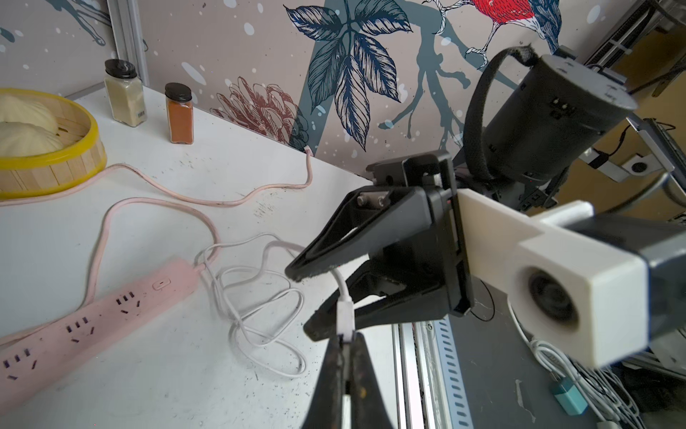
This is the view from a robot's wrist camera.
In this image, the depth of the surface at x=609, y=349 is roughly 7.2 centimeters.
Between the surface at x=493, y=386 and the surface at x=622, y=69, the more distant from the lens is the surface at x=622, y=69.
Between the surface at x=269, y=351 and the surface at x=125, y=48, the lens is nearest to the surface at x=269, y=351.
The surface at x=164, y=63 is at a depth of 63.1 centimeters.
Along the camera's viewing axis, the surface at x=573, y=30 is 51.7 centimeters out.
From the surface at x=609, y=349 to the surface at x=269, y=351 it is 35.1 centimeters.
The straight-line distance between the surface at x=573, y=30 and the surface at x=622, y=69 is 13.2 centimeters.
